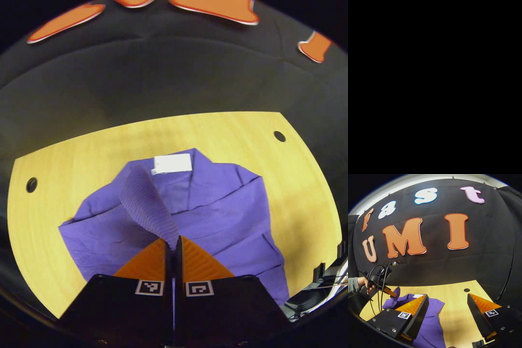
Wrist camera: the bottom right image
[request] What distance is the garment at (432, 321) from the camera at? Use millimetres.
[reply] 303
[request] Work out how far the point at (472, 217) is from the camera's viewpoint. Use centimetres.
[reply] 42.8
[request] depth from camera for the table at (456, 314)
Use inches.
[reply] 13.6
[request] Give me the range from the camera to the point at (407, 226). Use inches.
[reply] 19.1
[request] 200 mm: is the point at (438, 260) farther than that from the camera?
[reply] yes
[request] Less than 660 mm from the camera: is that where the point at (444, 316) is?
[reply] yes
